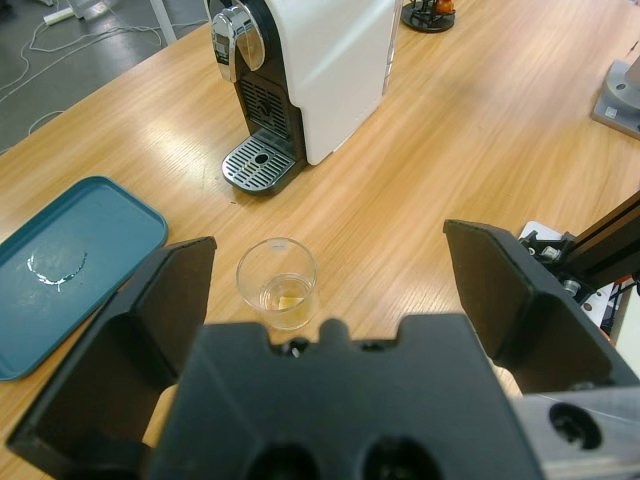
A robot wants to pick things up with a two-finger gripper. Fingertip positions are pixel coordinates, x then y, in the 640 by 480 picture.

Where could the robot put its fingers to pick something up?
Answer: [[236, 301], [263, 289]]

